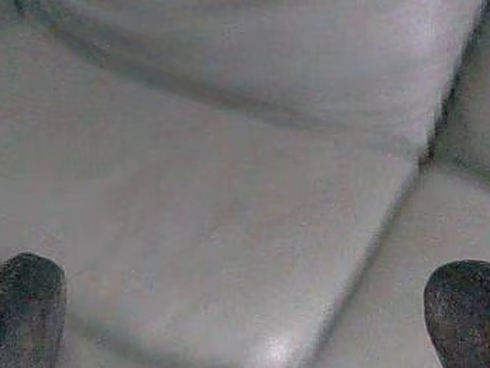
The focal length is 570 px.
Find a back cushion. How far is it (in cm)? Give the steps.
Location: (329, 18)
Edge pixels: (58, 30), (468, 30)
Apparent size = 468 - 58 = 410 px
Actual size ≈ 39.6 cm
Depth = focal length · actual size / apparent size = 570 · 39.6 / 410 = 55.1 cm
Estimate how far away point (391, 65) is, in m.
0.52
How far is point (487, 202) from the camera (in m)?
0.54
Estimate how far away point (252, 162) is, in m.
0.52
